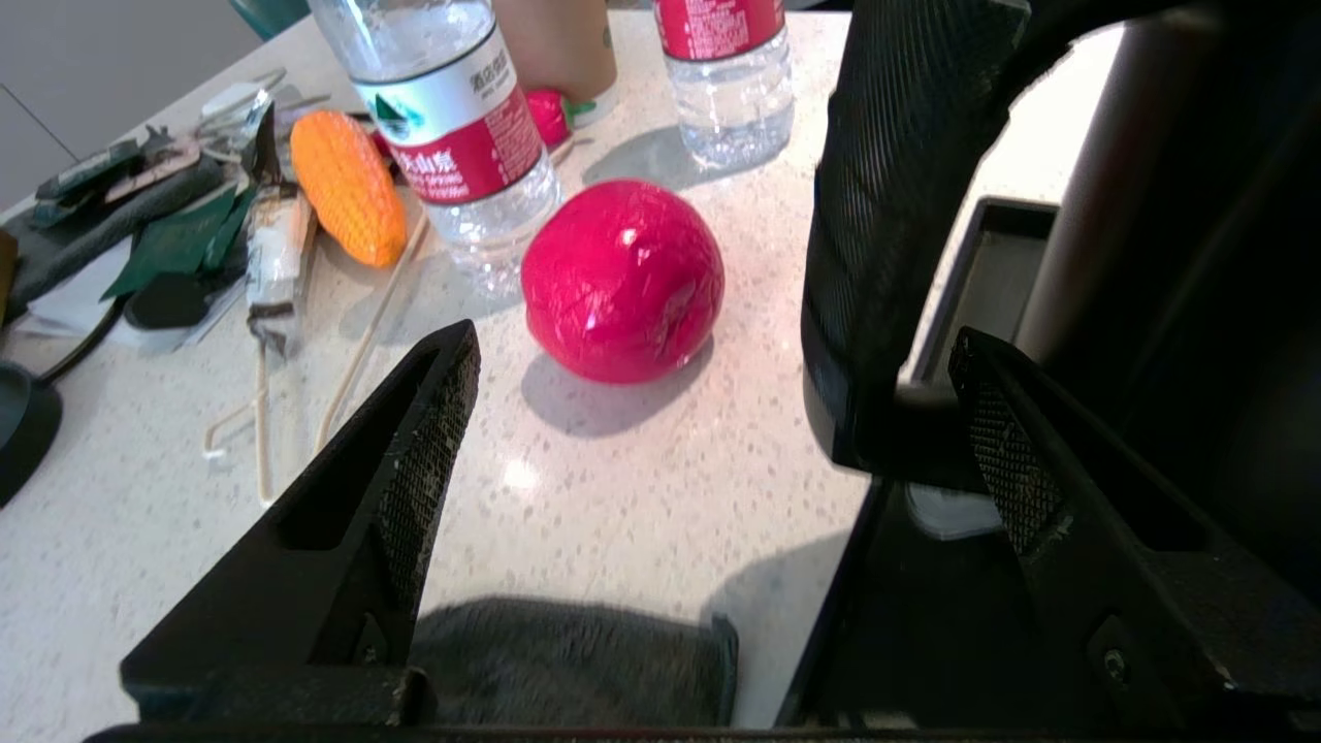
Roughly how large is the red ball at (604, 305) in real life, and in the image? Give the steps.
Physical size ~ 7.7 cm
Opposite edges: (559, 361), (689, 205)
Size in the image = sqrt((689 - 559)**2 + (361 - 205)**2) = 203 px
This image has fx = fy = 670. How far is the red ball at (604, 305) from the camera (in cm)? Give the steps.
Depth = focal length * physical size / size in the image = 670 * 7.7 / 203 = 25.4 cm
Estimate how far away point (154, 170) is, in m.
0.486
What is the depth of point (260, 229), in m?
0.371
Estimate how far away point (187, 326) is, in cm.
37.5
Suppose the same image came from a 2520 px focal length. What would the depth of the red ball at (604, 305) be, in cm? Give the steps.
Depth = focal length * physical size / size in the image = 2520 * 7.7 / 203 = 95.6 cm
